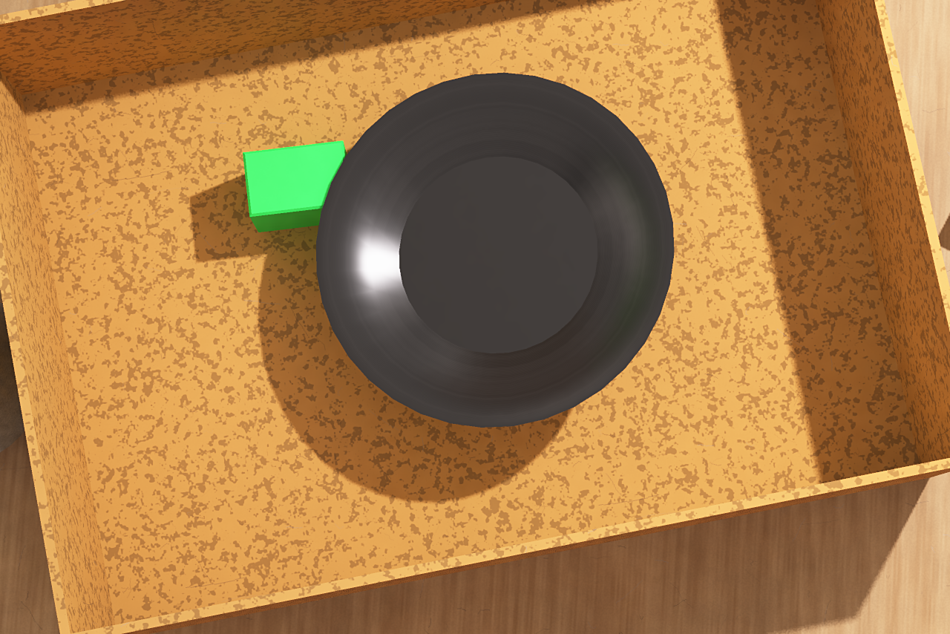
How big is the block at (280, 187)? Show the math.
Real size ≈ 3.7 cm
Opposite edges: (247, 192), (330, 182)
Size in the image = √((330 − 247)² + (192 − 182)²) = 84 px
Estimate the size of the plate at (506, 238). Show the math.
Real size ≈ 15.7 cm
Opposite edges: (361, 370), (628, 129)
Size in the image = √((628 − 361)² + (370 − 129)²) = 360 px
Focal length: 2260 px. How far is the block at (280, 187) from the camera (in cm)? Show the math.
Distance = focal length × real size / size in the image = 2260 × 3.7 / 84 = 99.5 cm
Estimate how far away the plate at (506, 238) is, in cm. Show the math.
Distance = focal length × real size / size in the image = 2260 × 15.7 / 360 = 98.6 cm
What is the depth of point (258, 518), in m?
1.03
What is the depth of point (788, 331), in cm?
103.7
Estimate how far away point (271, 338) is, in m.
1.04
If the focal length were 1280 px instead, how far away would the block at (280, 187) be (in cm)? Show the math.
Distance = focal length × real size / size in the image = 1280 × 3.7 / 84 = 56.4 cm
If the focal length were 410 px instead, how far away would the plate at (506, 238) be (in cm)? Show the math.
Distance = focal length × real size / size in the image = 410 × 15.7 / 360 = 17.9 cm
